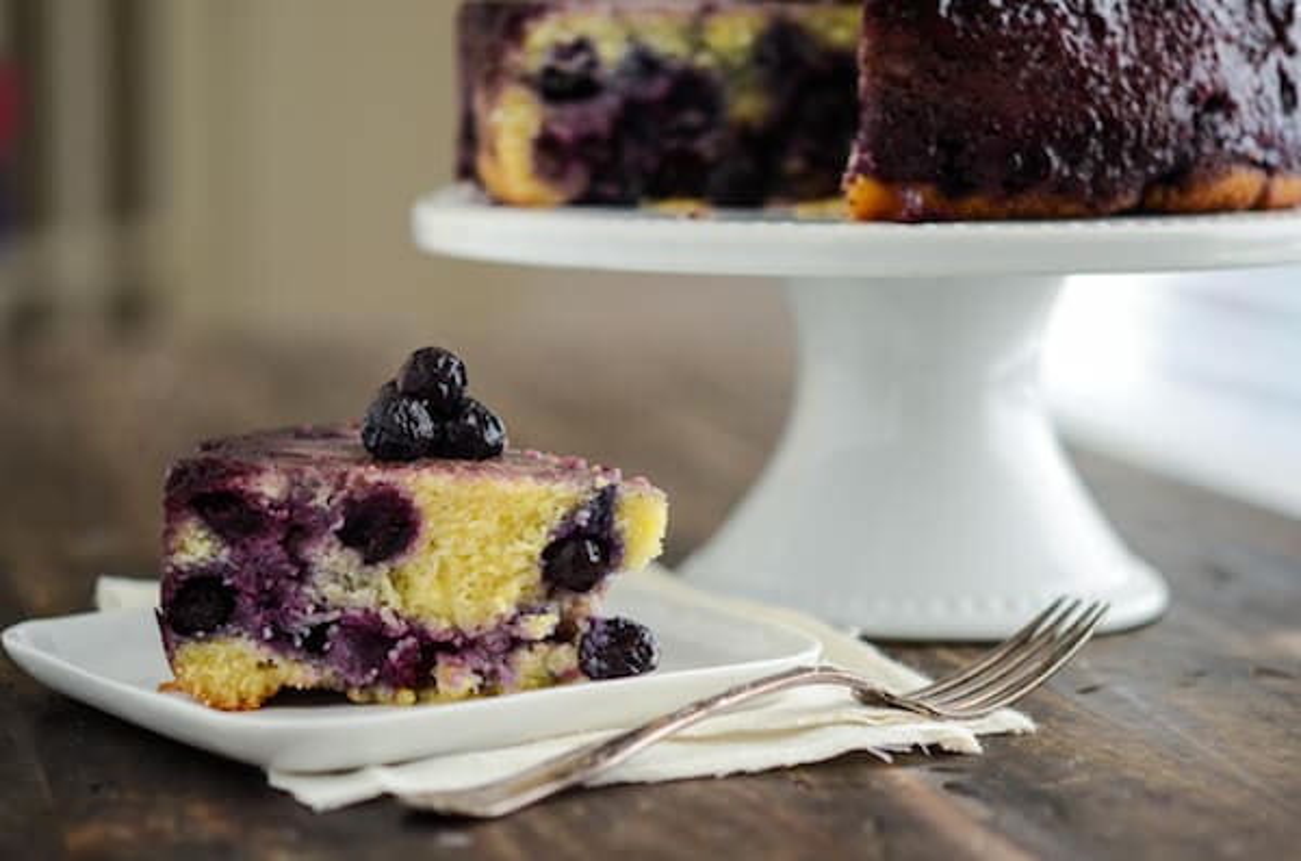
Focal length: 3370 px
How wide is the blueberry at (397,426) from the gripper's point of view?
I'd put it at 0.015 m.

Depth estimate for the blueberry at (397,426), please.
I'd say 0.726 m.

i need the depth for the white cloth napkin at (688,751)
Estimated at 0.707 m.

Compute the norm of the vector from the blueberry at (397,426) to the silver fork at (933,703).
My estimate is 0.133 m.

